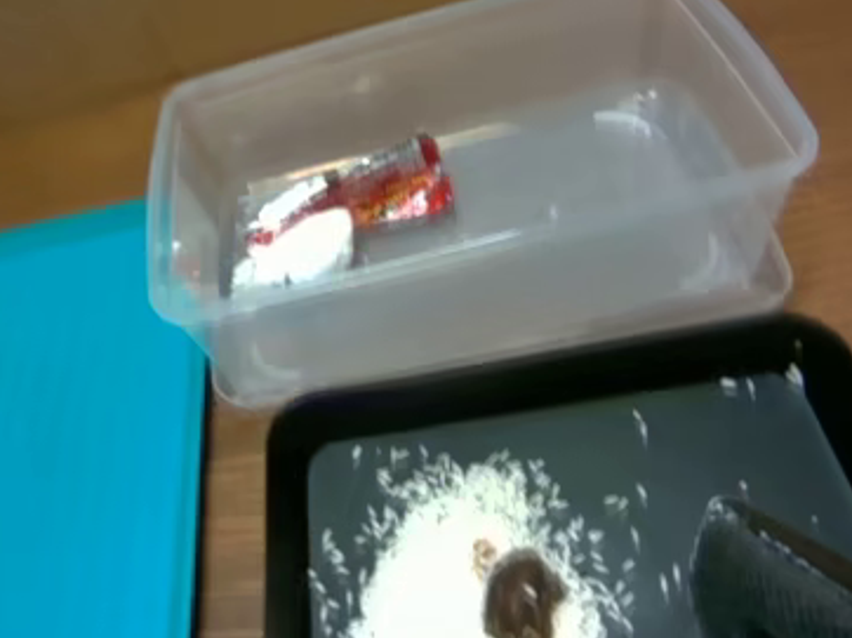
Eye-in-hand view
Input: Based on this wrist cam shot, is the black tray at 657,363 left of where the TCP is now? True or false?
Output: False
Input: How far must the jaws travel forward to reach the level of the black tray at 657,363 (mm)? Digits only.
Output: 247
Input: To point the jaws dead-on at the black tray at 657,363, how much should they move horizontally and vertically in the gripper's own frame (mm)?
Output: 161 right, then 130 down
